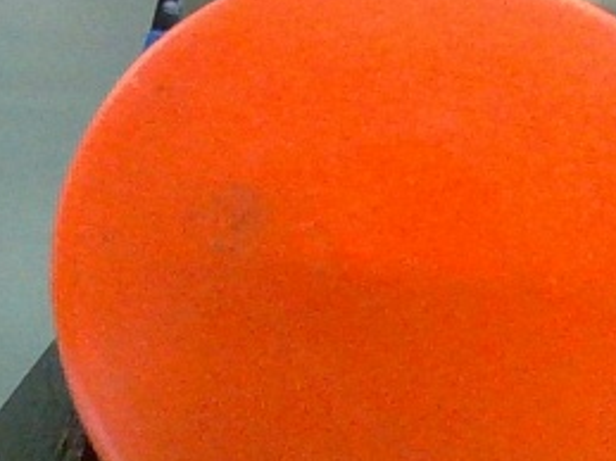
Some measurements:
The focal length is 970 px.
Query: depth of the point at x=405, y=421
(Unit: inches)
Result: 2.5
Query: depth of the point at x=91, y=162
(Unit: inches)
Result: 2.6
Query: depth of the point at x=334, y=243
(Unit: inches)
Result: 2.5
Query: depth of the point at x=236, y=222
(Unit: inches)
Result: 2.5
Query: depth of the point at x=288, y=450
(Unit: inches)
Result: 2.5
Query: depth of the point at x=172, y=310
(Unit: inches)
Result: 2.5
